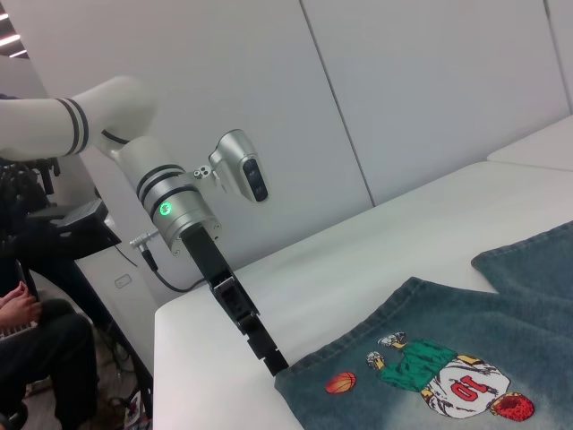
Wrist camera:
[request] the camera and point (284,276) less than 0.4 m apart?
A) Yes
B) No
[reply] B)
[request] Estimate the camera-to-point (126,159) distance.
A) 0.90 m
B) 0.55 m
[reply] B)
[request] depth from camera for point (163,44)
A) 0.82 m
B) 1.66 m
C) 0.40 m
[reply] A)
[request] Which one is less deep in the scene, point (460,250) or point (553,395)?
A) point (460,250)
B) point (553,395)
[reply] B)
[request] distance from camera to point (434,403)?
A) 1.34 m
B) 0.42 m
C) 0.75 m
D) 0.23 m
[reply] B)
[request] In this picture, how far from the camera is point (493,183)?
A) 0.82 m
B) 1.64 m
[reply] A)
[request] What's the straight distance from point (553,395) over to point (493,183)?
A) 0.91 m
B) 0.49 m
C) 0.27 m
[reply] B)
